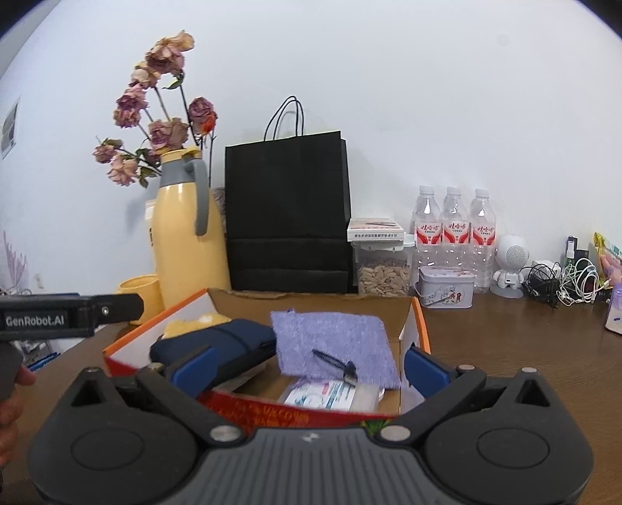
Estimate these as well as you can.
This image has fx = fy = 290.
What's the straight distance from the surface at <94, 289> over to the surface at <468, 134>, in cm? 133.0 cm.
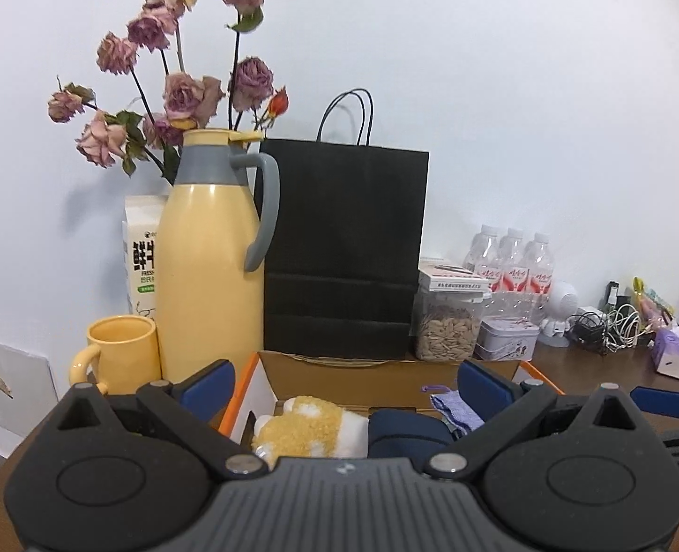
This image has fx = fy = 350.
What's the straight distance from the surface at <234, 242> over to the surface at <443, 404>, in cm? 26.4 cm.
